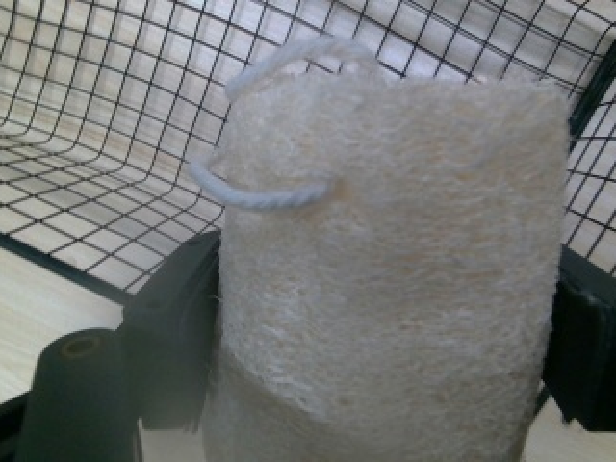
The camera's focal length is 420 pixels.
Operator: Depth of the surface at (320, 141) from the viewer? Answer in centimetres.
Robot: 5.8 cm
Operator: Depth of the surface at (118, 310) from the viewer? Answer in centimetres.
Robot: 22.6 cm
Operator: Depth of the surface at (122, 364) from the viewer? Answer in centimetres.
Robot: 6.2 cm
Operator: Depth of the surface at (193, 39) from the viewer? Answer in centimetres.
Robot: 18.7 cm
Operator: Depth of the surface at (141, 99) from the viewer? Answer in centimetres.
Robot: 19.9 cm
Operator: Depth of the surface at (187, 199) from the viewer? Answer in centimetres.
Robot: 20.4 cm
